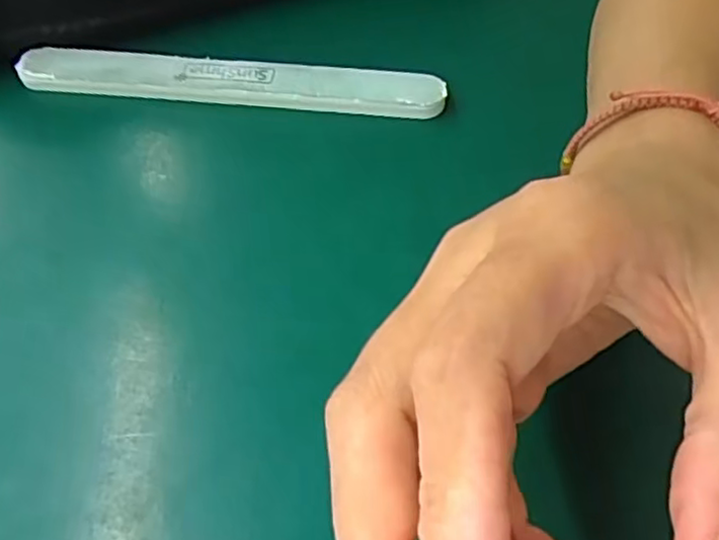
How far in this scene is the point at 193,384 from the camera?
0.332 meters

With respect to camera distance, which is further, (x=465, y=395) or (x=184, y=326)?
(x=184, y=326)

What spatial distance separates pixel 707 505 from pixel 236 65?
0.234 metres

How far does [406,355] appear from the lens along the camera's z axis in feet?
0.427

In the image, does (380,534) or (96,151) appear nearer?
(380,534)

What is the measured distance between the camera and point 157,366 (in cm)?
33.4

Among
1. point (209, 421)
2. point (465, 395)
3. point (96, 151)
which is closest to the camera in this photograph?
point (465, 395)

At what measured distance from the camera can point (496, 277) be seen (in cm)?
12.0

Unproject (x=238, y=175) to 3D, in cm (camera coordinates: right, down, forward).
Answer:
(-5.3, -4.1, 30.1)

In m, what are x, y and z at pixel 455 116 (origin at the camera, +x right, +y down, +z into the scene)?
(0.039, -0.063, 0.280)

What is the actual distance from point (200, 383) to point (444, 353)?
24.2 centimetres

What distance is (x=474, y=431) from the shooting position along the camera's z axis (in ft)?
0.352

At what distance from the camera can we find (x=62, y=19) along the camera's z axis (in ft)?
0.929

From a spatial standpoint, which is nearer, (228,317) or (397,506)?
(397,506)

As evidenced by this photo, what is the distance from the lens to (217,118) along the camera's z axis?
0.283 m

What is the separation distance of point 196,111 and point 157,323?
0.107 meters

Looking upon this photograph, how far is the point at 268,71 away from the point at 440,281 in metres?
0.168

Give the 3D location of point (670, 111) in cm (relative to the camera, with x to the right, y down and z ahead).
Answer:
(9.1, -4.6, 19.9)

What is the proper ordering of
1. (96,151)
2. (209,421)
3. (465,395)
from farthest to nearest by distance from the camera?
(209,421) → (96,151) → (465,395)

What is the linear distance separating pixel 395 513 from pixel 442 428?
0.020m

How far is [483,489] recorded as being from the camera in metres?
0.105

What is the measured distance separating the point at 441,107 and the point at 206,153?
0.103 m

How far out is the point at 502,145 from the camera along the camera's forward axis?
29.2cm
